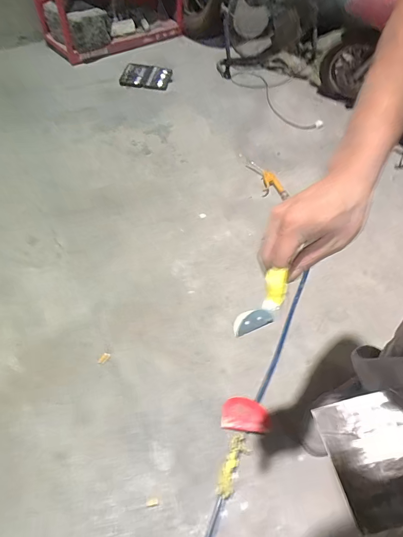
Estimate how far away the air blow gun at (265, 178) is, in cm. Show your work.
Endpoints: (246, 164), (288, 197)
Real span ≈ 20.9 cm
Apparent span = √((288 − 246)² + (197 − 164)²) = 53 px
Focal length ≈ 330 px
Distance = focal length × real span / apparent span = 330 × 20.9 / 53 = 130.1 cm
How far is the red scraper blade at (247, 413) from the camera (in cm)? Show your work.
Endpoints: (221, 415), (268, 415)
Real span ≈ 11.2 cm
Apparent span = 268 − 221 = 47 px
Distance = focal length × real span / apparent span = 330 × 11.2 / 47 = 78.6 cm
